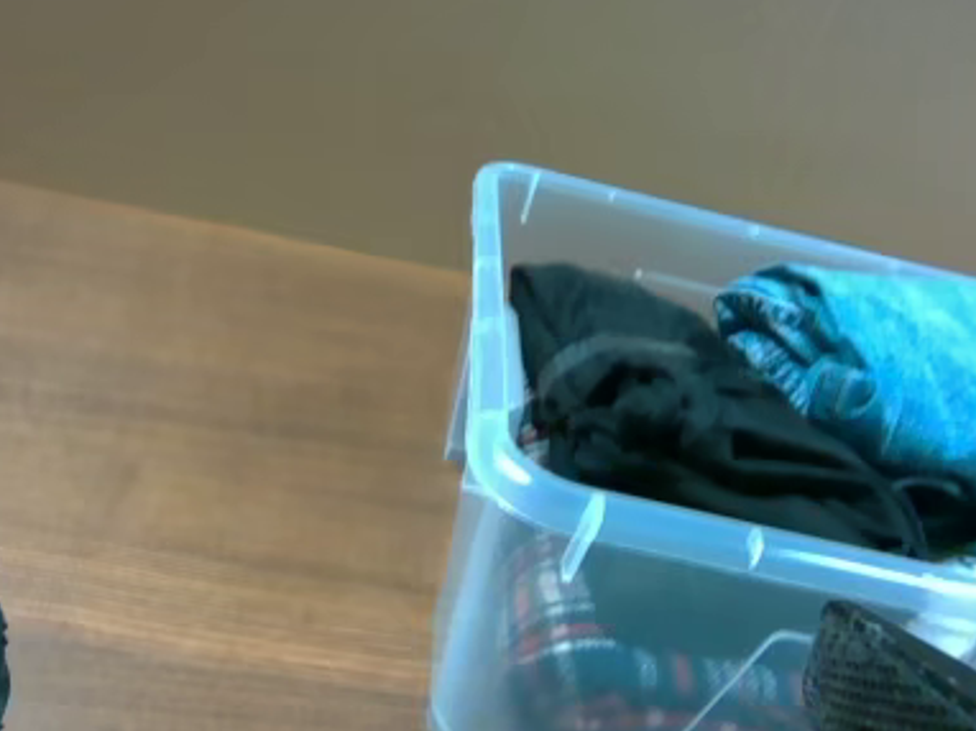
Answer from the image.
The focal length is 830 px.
remaining end effector advance to the plaid cloth at (611, 696) (centimeters): 10.9
fingers-to-plaid cloth at (611, 696) vertical offset, tool frame (centimeters): down: 13.3
fingertip plane to the container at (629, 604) (centimeters): 10.3
side offset from the gripper to the container (centimeters): right: 6.0
required lateral move for the plaid cloth at (611, 696): right
